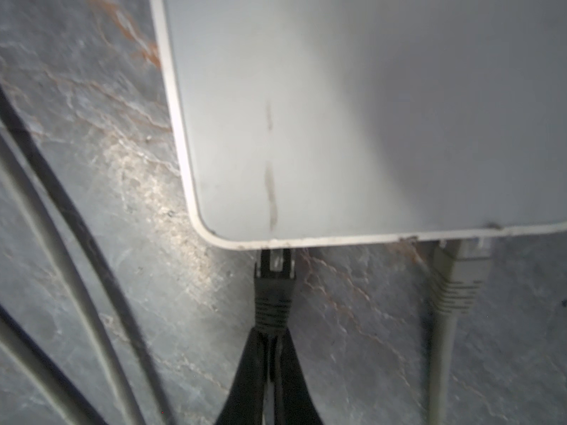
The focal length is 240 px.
distance the white switch @ [364, 128] to the spot at pixel [532, 259]: 8.0 cm
the white switch @ [364, 128] distance to camera: 6.8 cm
the spot at pixel [364, 301] depth value: 9.6 cm
distance from camera to the spot at pixel [532, 259]: 9.3 cm
